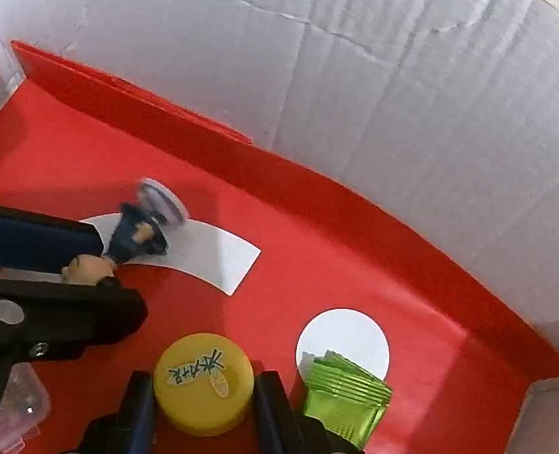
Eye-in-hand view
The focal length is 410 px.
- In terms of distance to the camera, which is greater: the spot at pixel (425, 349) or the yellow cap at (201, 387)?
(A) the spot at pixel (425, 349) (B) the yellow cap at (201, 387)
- A
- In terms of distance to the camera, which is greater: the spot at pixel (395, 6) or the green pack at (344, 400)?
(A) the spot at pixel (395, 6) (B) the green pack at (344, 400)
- B
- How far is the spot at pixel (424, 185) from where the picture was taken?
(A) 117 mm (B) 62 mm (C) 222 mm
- A
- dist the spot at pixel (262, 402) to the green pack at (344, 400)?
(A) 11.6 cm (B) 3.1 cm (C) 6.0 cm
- B
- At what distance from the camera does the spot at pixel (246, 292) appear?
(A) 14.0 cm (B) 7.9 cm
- A
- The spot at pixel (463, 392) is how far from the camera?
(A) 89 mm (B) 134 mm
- B
